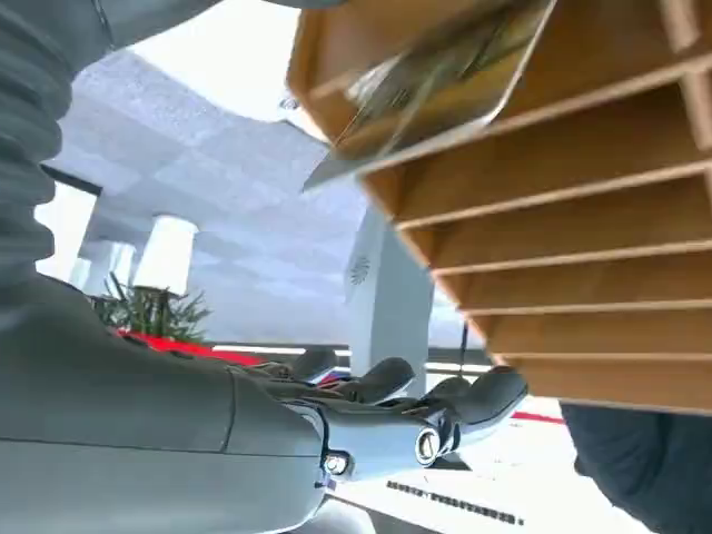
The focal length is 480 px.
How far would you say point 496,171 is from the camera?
14.9 centimetres

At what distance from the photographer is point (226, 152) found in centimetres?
203.3

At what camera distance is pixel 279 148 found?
1.927 meters

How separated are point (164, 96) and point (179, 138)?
30.4 cm

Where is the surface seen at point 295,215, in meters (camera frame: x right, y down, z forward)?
(-0.318, -0.275, 2.580)

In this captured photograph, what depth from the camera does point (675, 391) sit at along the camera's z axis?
174mm

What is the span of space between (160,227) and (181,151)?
102.8cm

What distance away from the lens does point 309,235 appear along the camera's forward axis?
2.854 m

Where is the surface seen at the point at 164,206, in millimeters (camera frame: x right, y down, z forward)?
(-1095, -348, 2802)

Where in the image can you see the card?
(438, 79)

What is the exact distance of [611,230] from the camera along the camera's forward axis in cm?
14.0

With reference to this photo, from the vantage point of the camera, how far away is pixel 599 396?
191mm

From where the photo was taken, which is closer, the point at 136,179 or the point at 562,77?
the point at 562,77

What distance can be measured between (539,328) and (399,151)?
0.131 meters

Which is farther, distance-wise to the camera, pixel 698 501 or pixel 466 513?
pixel 466 513

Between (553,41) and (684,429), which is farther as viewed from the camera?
(684,429)

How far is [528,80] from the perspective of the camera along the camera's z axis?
120 mm

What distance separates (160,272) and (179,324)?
361mm
